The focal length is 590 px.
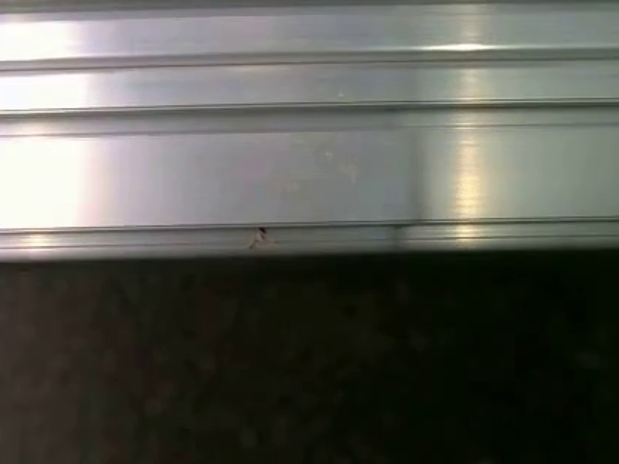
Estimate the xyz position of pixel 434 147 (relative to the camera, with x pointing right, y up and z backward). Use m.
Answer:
(0.042, 0.028, -0.204)

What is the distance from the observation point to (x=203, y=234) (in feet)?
0.636

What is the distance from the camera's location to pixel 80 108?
19.4 centimetres

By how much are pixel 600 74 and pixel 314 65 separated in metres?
0.096

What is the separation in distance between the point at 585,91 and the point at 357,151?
0.079m

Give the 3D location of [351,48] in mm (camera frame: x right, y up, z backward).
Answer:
(14, 61, -200)

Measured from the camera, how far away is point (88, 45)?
7.62 inches

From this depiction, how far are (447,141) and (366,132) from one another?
0.092 ft

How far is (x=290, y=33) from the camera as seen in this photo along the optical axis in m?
0.199

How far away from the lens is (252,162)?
199 mm

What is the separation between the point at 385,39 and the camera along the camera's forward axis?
7.91 inches

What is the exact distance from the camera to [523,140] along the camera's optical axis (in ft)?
0.673

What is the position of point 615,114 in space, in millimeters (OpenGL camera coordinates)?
(103, 39, -206)

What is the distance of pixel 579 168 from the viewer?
0.675ft

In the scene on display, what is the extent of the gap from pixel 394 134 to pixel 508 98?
0.131 feet

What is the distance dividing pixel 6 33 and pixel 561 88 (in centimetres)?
18.8

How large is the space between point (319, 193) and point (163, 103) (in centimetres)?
6.0

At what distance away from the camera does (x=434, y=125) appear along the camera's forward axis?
20.4 cm
